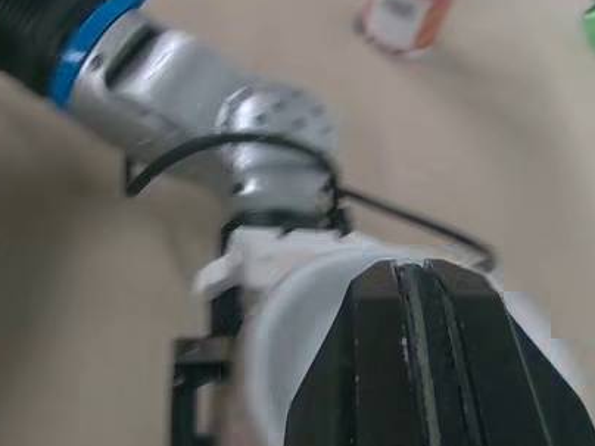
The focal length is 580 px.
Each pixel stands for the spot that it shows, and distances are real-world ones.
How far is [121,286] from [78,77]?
97 millimetres

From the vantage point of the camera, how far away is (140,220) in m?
0.310

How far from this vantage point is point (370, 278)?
0.081 meters

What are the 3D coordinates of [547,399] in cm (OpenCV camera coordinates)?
(2.8, 2.0, 6.3)

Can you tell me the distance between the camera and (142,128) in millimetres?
253

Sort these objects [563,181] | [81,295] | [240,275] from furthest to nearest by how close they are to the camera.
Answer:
[563,181], [81,295], [240,275]

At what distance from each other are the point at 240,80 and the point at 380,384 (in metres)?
0.228

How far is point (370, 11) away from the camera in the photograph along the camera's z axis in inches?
17.32

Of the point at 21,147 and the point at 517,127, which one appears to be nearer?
the point at 21,147

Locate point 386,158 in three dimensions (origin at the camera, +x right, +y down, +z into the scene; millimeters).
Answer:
(58, -42, 375)

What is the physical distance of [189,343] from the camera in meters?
0.213

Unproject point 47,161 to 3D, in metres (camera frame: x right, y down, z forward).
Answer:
(-0.129, -0.032, 0.319)

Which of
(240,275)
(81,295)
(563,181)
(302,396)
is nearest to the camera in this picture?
(302,396)

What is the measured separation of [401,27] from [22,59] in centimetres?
27.3

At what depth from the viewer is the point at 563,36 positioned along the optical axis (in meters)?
0.535

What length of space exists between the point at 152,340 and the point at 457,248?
7.06 inches

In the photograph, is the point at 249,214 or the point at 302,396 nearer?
the point at 302,396

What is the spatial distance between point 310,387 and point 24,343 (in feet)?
0.735

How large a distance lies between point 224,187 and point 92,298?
3.27 inches

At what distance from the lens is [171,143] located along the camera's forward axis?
9.98 inches

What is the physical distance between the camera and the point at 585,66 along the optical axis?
511mm

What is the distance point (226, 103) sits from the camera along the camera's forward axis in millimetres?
264

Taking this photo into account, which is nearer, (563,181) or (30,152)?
(30,152)
